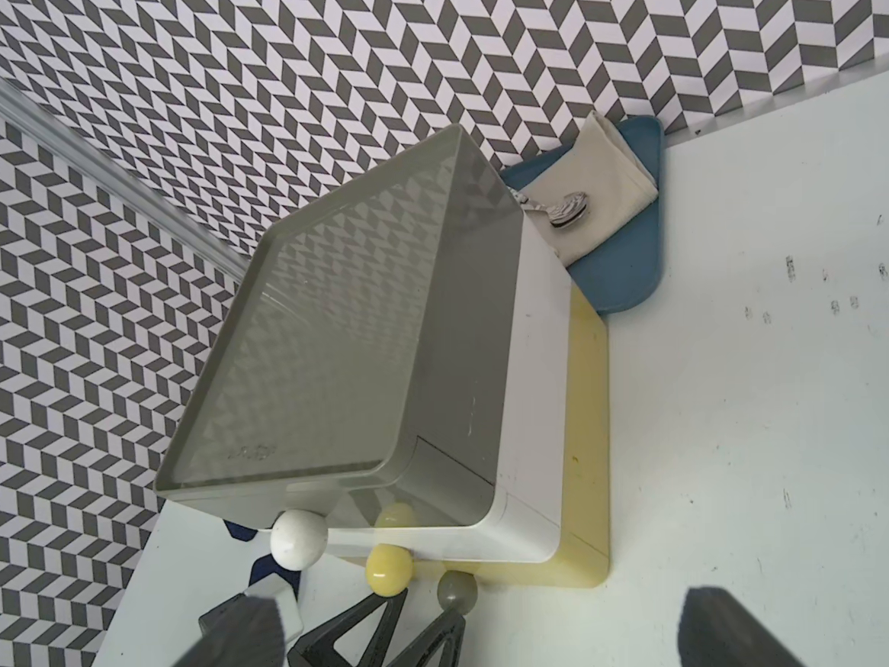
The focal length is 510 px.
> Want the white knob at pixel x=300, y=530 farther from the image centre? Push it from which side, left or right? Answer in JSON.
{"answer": "right"}
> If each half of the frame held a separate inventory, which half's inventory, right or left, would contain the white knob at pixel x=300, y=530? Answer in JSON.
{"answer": "left"}
